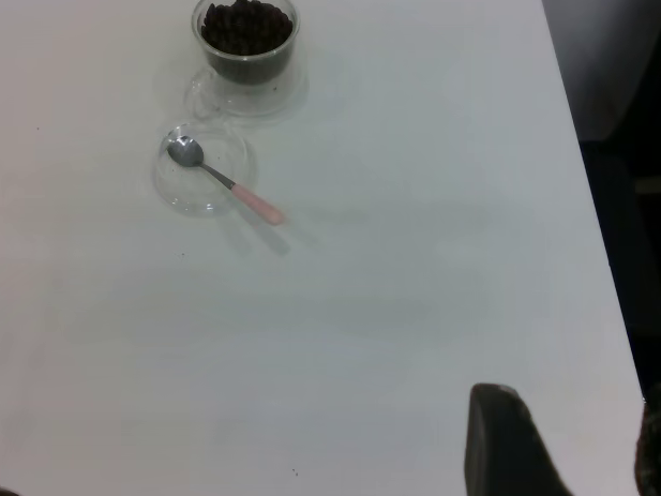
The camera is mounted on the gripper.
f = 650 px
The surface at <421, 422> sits 455 mm from the camera.
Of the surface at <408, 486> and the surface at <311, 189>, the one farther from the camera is the surface at <311, 189>.
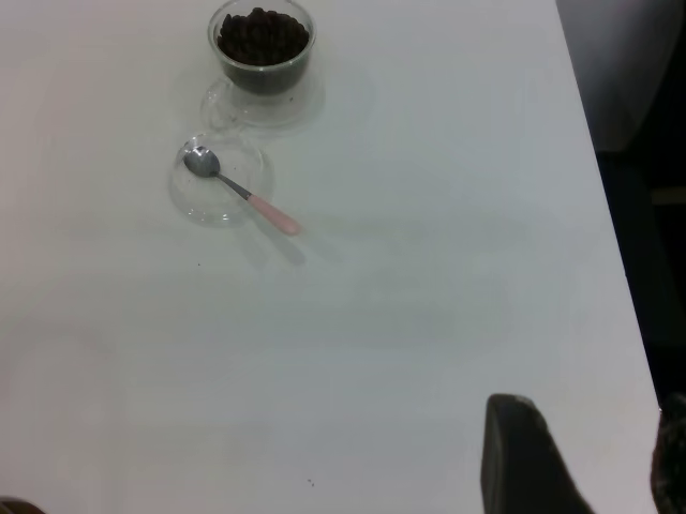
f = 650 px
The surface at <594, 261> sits 524 mm from the camera.
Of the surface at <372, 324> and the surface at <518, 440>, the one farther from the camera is the surface at <372, 324>.
